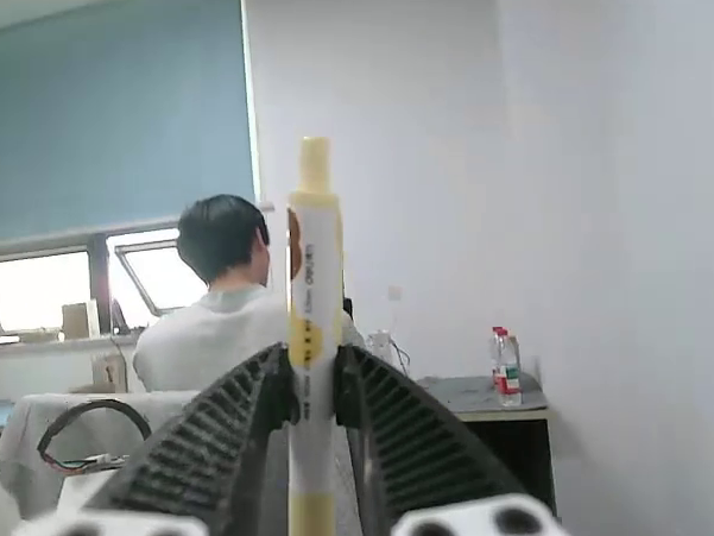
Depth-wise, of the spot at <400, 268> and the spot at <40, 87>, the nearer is the spot at <400, 268>.
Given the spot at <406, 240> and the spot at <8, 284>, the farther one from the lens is the spot at <8, 284>.
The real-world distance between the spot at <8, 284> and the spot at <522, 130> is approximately two hundred twenty-one centimetres.
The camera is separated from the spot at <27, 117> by two hundred twenty-nine centimetres.
